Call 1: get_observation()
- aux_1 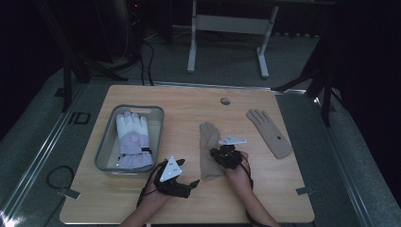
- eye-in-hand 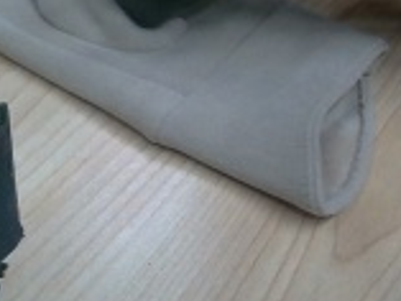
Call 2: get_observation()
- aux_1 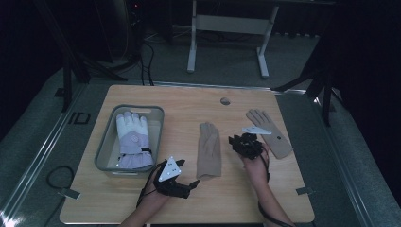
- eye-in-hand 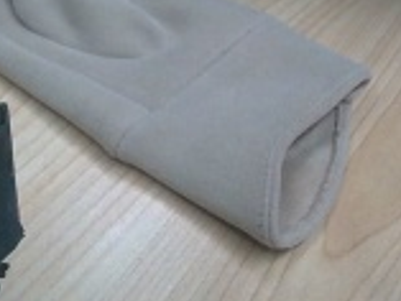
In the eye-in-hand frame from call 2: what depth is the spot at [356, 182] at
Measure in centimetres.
17.4 cm
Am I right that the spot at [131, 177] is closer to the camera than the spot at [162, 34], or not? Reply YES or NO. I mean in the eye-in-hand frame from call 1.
YES
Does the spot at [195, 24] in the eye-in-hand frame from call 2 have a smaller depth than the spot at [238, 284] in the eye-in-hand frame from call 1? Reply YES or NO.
NO
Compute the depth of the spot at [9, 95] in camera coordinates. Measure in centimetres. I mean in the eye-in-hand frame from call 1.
19.3 cm
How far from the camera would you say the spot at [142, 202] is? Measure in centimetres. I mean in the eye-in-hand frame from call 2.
16.4 cm
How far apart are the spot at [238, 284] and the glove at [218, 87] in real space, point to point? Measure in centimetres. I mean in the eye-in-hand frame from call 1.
6.8 cm
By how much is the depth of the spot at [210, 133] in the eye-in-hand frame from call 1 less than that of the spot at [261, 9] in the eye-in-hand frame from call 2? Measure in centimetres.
6.1 cm
